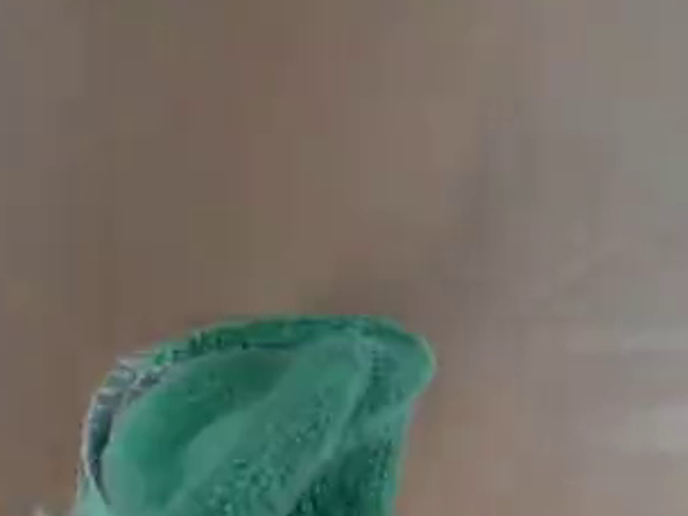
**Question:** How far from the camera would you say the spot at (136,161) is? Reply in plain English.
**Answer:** Close to 24.2 cm.

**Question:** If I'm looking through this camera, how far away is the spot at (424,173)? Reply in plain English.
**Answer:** It's about 24.8 cm away.

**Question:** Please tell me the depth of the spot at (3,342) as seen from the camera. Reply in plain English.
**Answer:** Roughly 26.4 cm.

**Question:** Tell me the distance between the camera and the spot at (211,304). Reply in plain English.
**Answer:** Estimated at 26.2 cm.

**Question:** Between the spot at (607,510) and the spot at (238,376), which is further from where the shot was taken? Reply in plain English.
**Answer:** the spot at (607,510)

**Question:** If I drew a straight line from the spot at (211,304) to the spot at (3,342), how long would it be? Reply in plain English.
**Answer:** ~6.7 cm

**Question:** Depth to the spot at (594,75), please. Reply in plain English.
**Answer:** About 23.9 cm from the camera.

